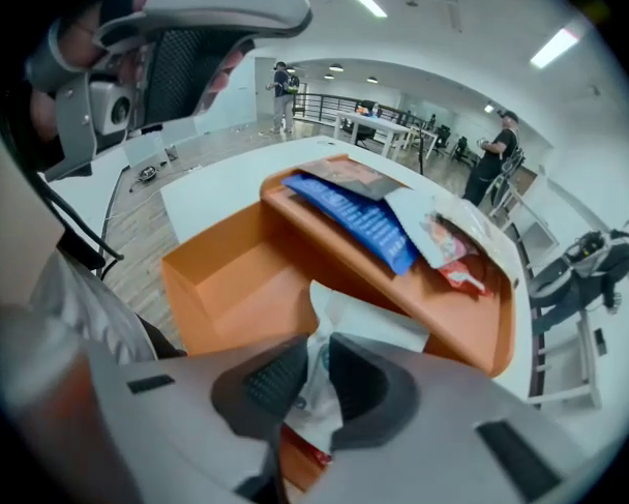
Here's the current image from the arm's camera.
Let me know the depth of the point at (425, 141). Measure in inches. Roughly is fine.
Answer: approximately 130 inches
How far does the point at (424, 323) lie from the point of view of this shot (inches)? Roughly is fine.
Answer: approximately 3 inches
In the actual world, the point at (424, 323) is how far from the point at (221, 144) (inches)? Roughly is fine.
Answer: approximately 158 inches
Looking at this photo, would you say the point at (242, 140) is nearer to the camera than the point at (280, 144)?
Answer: no
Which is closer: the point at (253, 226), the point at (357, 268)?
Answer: the point at (357, 268)
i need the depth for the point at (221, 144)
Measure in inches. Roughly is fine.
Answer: approximately 105 inches
